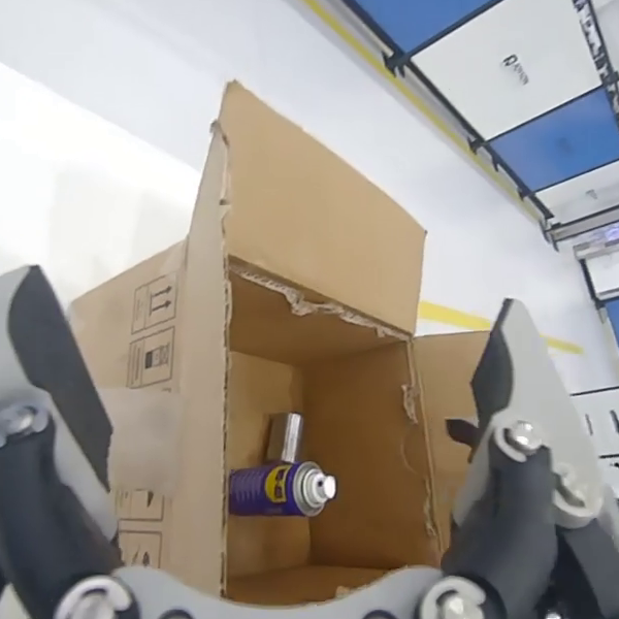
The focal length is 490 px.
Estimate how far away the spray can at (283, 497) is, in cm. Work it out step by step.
Actual span ≈ 4.6 cm
Endpoints: (283, 462), (283, 516)
Apparent span = 516 - 462 = 54 px
Depth = focal length × actual span / apparent span = 490 × 4.6 / 54 = 41.7 cm
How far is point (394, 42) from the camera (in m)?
2.880
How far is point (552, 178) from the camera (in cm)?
460.8
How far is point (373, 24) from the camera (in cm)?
273.9
